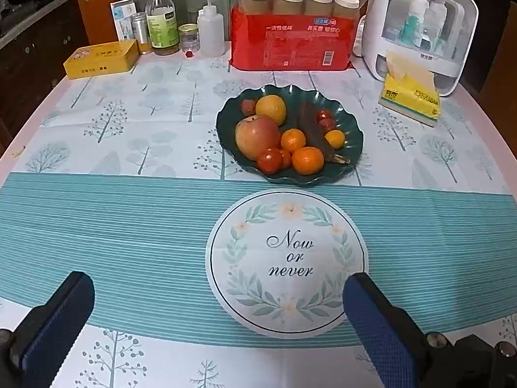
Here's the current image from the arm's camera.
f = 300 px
**To place the yellow box seen at <108, 58> at the dark green scalloped plate seen at <293, 95>, which direction across the image would it travel, left or right?**
right

**Toward the yellow box seen at <108, 58>: must the apple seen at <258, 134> shift left or right in the frame?**
left

**Does the apple have to move farther from or closer to the camera to get to the yellow box seen at <108, 58>?**
farther

**Judging by the image, which way, down or up, should the apple go to reach the yellow box seen at <108, 58>?**
up

